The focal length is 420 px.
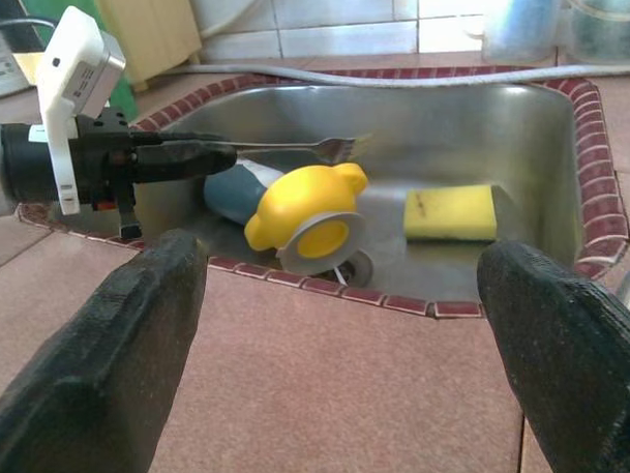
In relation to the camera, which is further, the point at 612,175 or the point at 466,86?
the point at 466,86

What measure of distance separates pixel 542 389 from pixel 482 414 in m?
0.069

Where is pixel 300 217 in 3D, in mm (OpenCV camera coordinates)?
(-15, -18, 410)

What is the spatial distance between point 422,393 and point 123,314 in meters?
0.114

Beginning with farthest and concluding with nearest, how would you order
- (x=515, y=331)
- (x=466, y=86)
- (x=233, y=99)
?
(x=233, y=99) → (x=466, y=86) → (x=515, y=331)

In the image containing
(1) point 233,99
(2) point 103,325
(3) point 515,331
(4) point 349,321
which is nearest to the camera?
(2) point 103,325

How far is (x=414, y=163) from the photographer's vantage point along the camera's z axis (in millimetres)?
493

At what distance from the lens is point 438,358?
15.6 cm

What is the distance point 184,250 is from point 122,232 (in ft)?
0.625

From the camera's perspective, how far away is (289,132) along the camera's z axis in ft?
1.758

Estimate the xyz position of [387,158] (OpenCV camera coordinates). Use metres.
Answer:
(0.087, -0.094, 0.503)

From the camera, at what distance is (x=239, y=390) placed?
157 mm

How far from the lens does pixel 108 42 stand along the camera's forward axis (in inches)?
8.62

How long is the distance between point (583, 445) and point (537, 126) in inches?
15.39

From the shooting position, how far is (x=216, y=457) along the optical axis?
137 millimetres

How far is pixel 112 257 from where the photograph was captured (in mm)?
240

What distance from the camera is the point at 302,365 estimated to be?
6.37 inches

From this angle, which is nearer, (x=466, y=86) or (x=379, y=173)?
(x=466, y=86)

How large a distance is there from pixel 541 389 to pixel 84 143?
0.253 metres

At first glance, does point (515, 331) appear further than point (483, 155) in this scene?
No

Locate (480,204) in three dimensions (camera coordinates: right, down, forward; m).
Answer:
(0.178, -0.035, 0.450)

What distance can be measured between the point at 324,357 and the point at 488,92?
1.155 ft

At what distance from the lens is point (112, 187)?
0.864 feet
